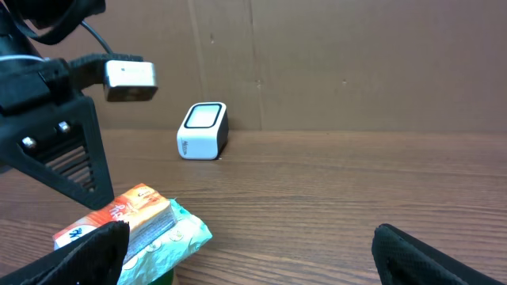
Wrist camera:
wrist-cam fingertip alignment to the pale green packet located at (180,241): Left 58 millimetres, then down 89 millimetres.
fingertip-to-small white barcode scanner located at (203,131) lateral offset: Left 100 millimetres.
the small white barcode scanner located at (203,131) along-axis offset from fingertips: 410 millimetres.
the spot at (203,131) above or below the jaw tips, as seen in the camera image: Above.
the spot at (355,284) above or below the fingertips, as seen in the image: Below.
